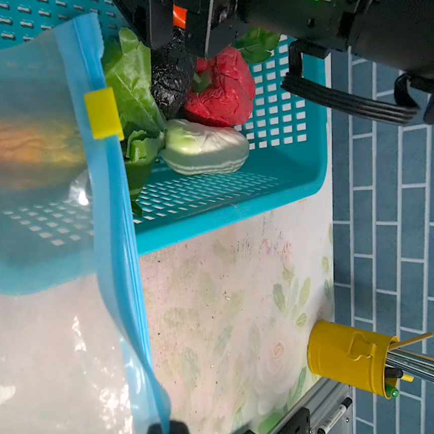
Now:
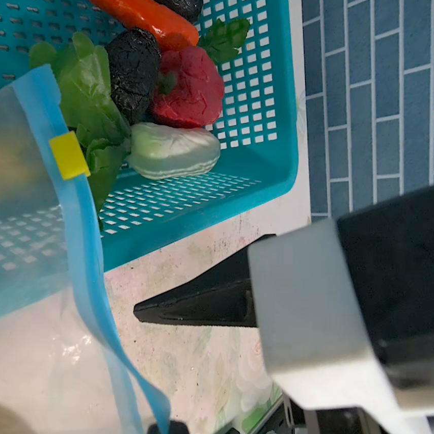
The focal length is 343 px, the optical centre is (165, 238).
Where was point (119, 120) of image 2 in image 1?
[156, 114]
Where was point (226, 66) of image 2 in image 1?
[258, 68]
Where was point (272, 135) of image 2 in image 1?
[301, 137]
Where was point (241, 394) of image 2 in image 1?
[258, 397]
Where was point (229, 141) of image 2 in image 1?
[258, 142]
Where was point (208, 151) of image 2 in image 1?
[238, 150]
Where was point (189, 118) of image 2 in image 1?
[221, 117]
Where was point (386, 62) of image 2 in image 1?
hidden
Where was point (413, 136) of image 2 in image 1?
out of view
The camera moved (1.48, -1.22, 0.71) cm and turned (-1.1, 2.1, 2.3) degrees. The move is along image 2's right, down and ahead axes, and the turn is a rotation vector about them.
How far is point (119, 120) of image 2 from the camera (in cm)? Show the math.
In image 1: (156, 114)
Lens distortion: small, but non-square pixels can throw off triangulation
Depth by eye: about 24.7 cm
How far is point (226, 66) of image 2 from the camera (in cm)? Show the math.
In image 1: (258, 68)
Lens distortion: small, but non-square pixels can throw off triangulation
Depth by eye: about 36.6 cm
